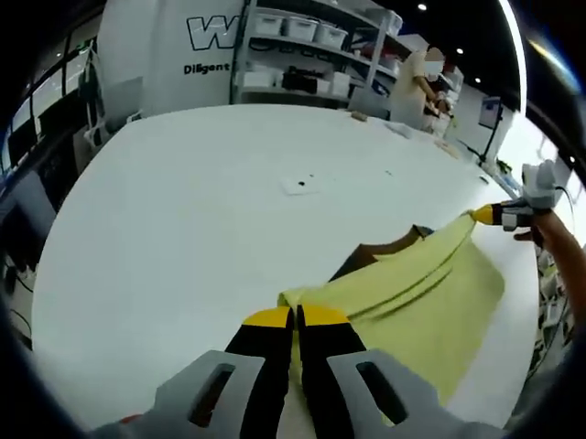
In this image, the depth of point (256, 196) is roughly 25.7cm.
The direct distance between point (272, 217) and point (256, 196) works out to 4.5cm.
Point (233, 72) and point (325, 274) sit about 237.5cm from each other.
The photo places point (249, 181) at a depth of 27.8cm.
